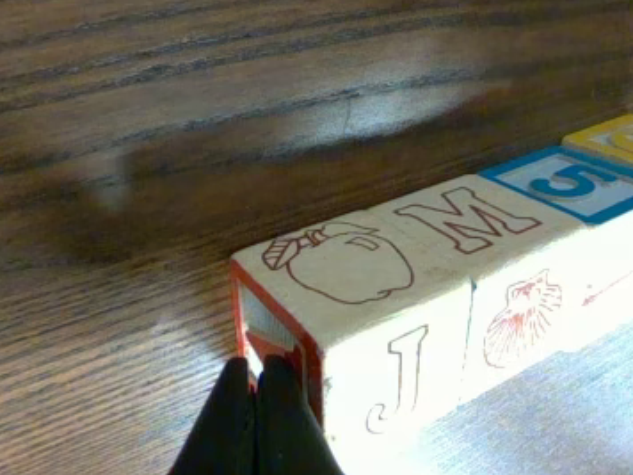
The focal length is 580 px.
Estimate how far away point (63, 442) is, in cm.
10.3
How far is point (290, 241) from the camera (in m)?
0.11
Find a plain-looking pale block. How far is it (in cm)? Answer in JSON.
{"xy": [352, 305], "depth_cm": 9.0}
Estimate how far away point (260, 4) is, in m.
0.09
